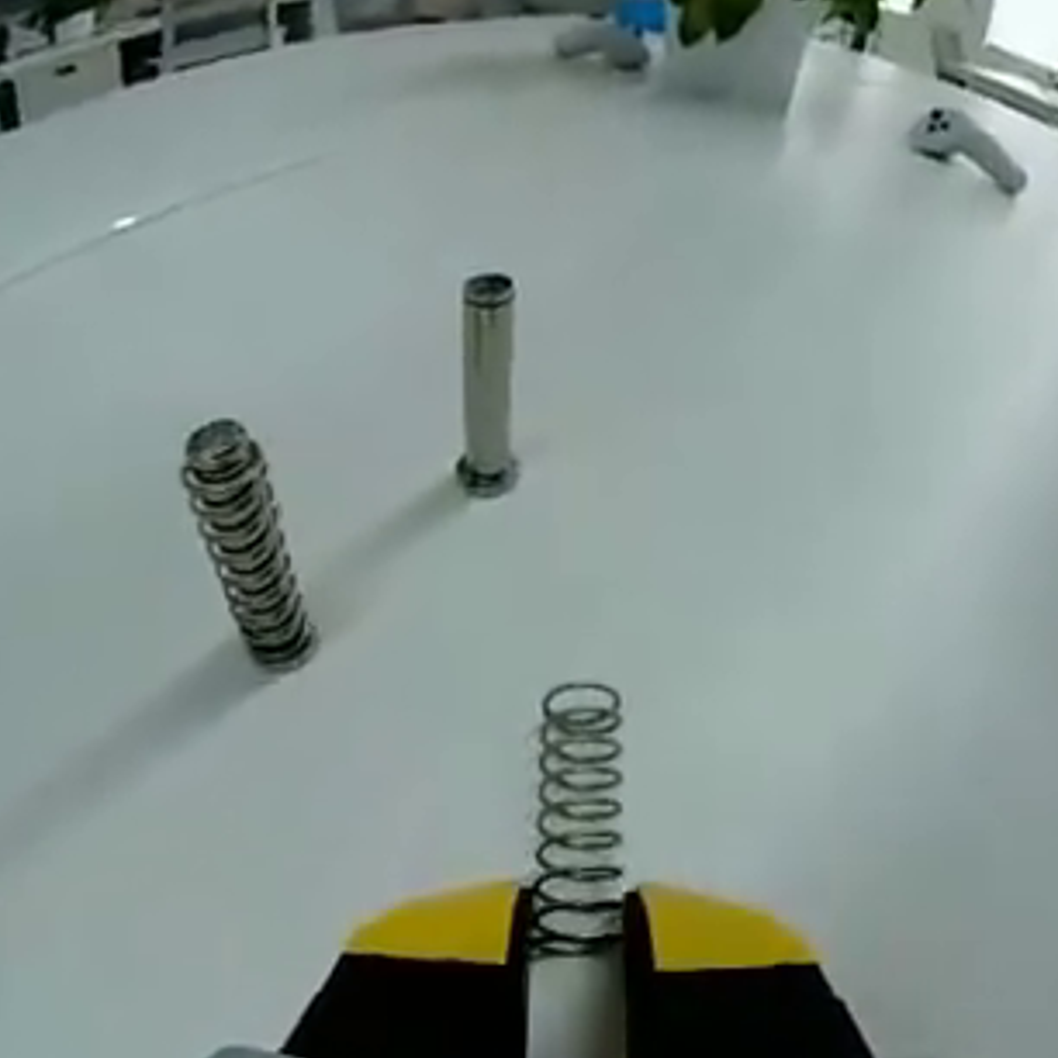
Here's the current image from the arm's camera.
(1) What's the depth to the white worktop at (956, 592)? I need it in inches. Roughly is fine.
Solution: Estimated at 7 in.
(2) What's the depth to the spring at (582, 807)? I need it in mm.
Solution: Roughly 137 mm.
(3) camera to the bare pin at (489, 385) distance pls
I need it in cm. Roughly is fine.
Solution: It's roughly 17 cm from the lens.
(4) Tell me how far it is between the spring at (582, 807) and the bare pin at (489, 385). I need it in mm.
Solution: Roughly 99 mm.
